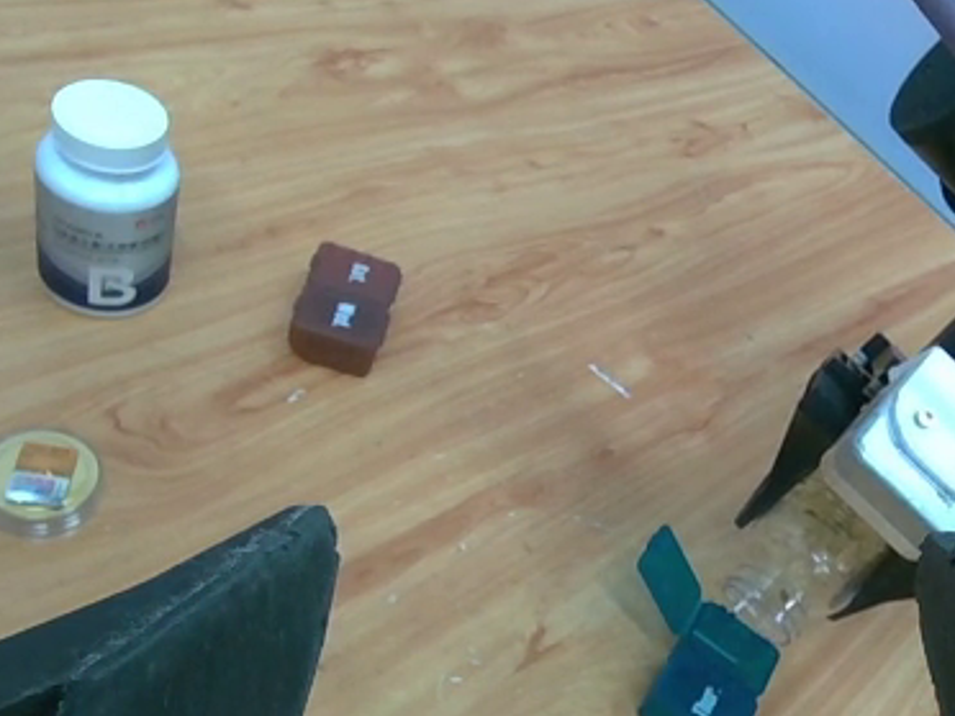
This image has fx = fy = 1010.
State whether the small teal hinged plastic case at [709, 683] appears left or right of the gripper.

Right.

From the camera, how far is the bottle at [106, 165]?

Its depth is about 0.364m.

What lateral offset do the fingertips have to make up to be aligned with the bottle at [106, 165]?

Probably 0.194m to the left.

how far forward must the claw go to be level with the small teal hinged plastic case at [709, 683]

About 0.092m.

